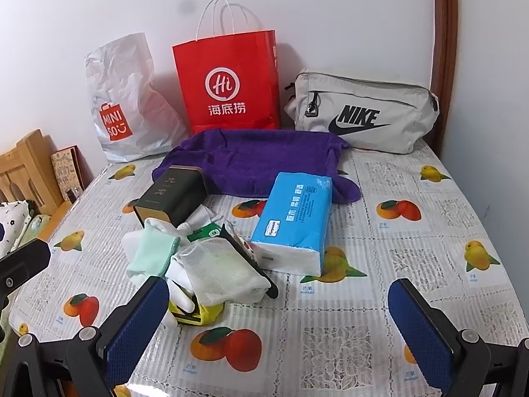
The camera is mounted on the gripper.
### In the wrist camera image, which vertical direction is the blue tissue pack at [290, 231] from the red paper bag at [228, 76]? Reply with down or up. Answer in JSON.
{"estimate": "down"}

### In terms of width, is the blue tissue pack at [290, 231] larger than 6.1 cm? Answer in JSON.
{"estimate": true}

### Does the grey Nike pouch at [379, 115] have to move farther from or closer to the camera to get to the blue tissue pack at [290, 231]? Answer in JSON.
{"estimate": "closer"}

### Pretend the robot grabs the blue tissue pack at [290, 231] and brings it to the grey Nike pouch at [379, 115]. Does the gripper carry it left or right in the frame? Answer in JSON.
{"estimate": "right"}

